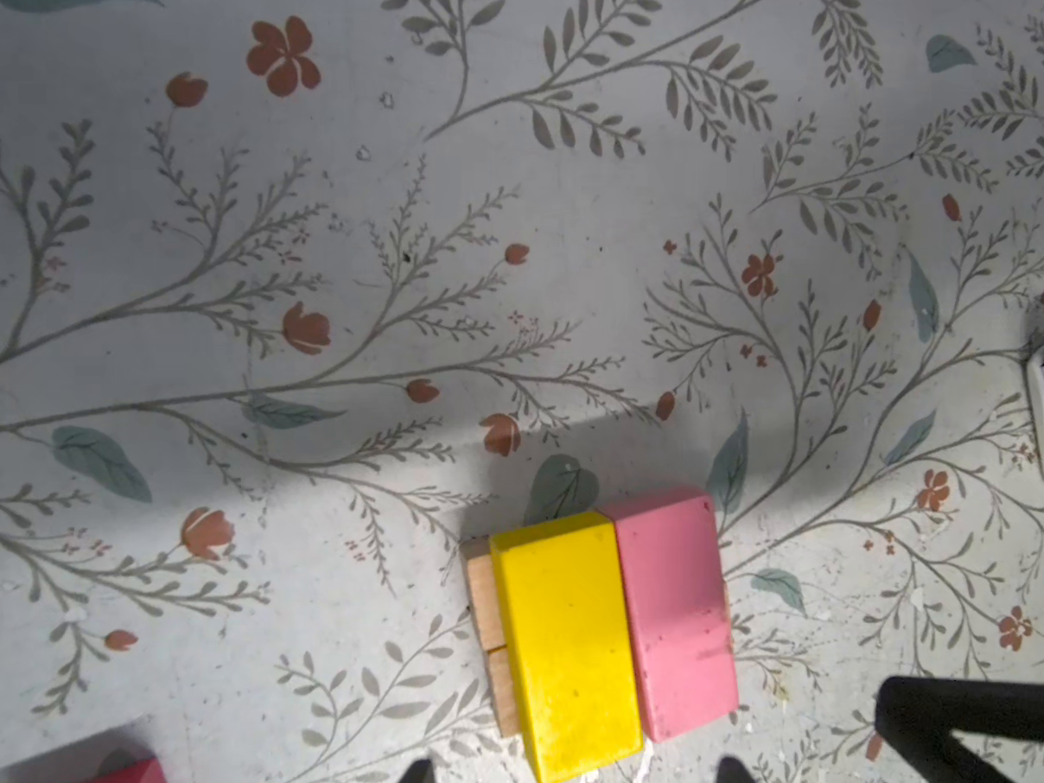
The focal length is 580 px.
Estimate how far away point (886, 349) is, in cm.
20.8
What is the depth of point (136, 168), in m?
0.134
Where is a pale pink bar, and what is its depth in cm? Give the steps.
Location: (667, 523)
Opposite edges: (653, 494), (700, 725)
Span in the image = sqrt((700 - 653)**2 + (725 - 494)**2) = 236 px
True span ~ 6.3 cm
Distance = focal length * true span / span in the image = 580 * 6.3 / 236 = 15.5 cm
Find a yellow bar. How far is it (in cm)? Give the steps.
Location: (557, 559)
Opposite edges: (550, 522), (587, 771)
Span in the image = sqrt((587 - 550)**2 + (771 - 522)**2) = 252 px
True span ~ 6.2 cm
Distance = focal length * true span / span in the image = 580 * 6.2 / 252 = 14.3 cm
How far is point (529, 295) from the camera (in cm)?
16.6
